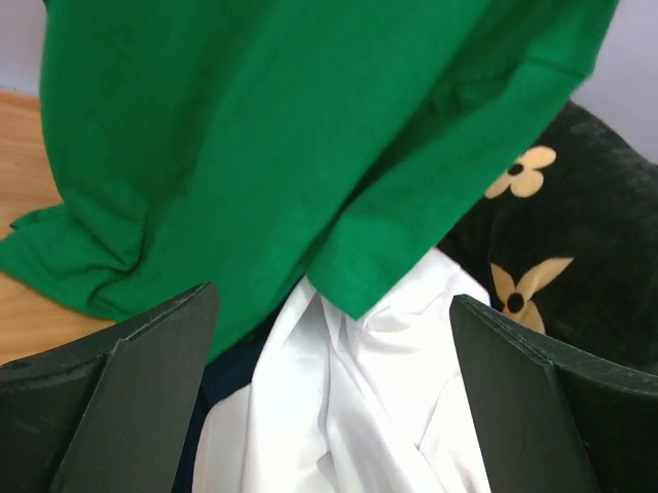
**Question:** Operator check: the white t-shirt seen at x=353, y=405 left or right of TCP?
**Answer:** right

